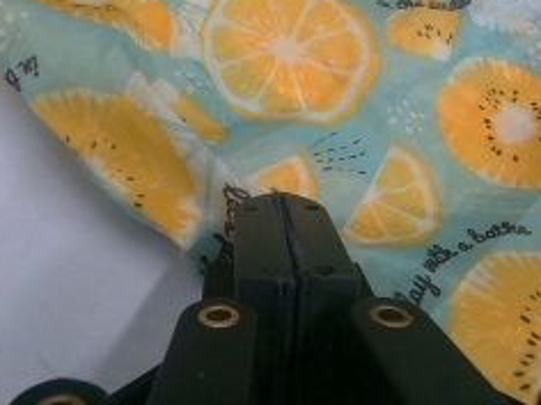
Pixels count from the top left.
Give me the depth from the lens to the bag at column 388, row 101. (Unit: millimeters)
Approximately 127 mm.
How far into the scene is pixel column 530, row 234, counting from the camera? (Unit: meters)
Approximately 0.102 m.
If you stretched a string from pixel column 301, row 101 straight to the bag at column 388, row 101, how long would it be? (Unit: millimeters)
Approximately 22 mm.
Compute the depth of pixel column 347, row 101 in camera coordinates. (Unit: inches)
Approximately 4.9 in.
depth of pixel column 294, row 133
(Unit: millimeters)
Approximately 115 mm.
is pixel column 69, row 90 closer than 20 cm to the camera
Yes.
